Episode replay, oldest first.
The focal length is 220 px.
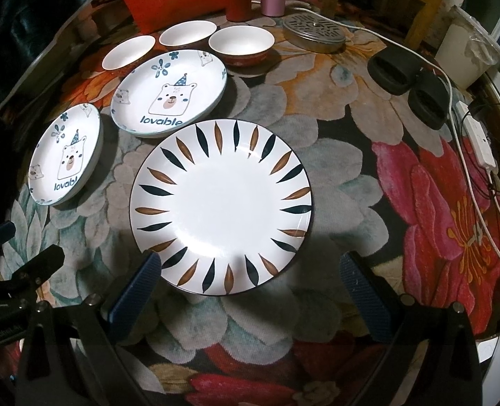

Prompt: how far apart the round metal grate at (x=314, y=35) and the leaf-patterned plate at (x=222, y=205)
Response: 363 mm

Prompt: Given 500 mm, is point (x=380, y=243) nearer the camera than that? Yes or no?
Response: yes

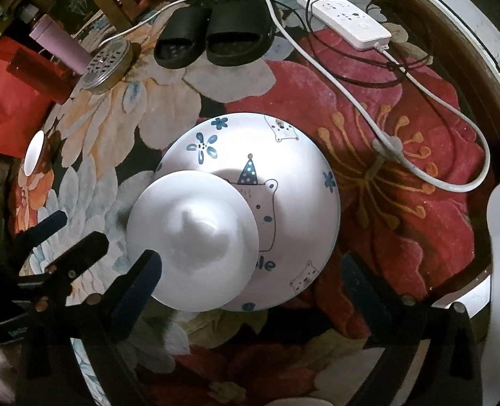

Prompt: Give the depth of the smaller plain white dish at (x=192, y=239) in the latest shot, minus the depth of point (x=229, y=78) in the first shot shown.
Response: -141 mm

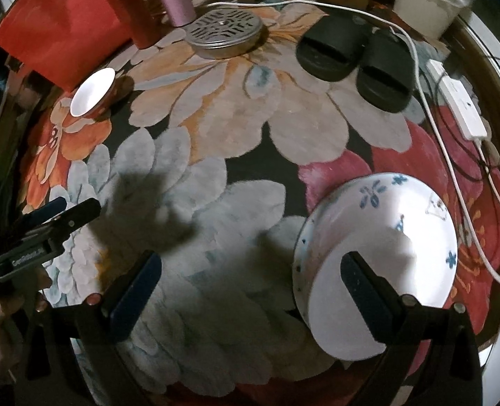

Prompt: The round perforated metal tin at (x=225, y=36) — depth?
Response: 268 mm

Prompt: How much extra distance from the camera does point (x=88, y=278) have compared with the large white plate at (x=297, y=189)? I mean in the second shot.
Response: 70 mm

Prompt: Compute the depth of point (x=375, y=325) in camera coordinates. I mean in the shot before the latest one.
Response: 67 mm

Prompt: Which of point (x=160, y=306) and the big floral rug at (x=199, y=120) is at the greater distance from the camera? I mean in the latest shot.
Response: the big floral rug at (x=199, y=120)

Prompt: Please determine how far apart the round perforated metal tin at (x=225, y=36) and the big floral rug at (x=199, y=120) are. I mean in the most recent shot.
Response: 156 mm

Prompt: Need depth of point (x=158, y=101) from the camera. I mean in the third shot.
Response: 297 mm

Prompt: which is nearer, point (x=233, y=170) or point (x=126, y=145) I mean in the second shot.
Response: point (x=233, y=170)

